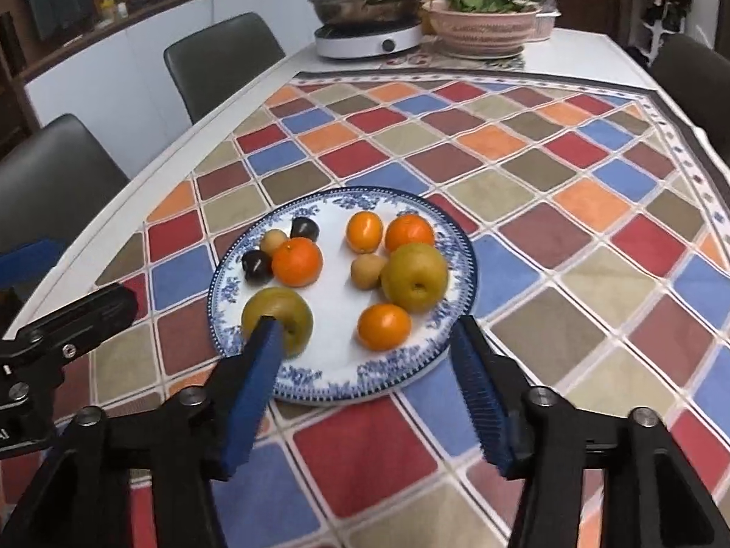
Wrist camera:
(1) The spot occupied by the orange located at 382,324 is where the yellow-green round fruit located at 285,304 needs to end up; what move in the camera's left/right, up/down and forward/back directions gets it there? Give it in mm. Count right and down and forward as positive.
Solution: (63, 12, -1)
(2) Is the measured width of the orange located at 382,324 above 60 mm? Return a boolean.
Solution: false
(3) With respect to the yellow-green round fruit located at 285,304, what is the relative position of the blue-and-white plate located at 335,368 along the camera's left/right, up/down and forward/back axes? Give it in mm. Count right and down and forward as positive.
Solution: (32, 43, -1)
